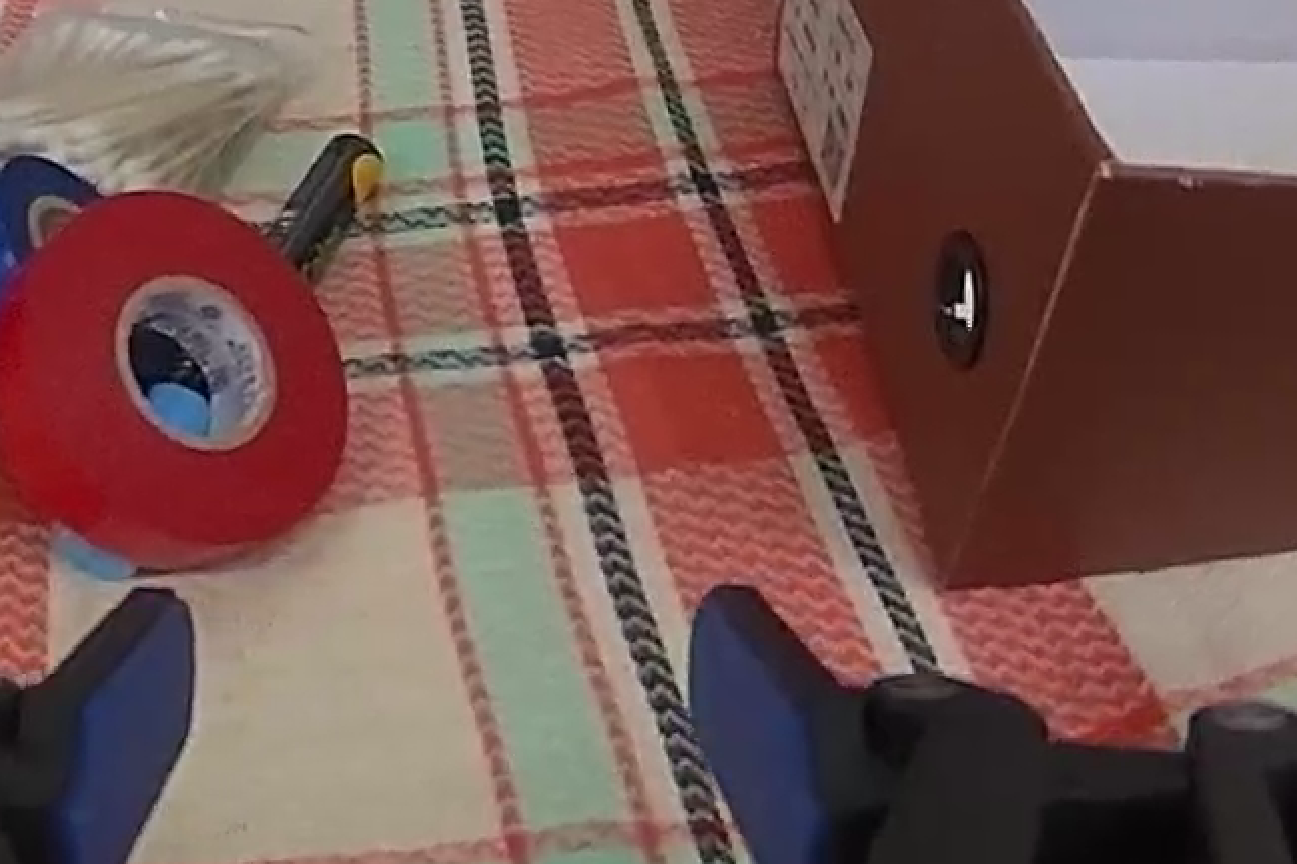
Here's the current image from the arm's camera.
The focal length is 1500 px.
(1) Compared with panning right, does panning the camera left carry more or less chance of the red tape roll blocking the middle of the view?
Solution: more
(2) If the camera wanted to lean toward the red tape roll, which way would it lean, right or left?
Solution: left
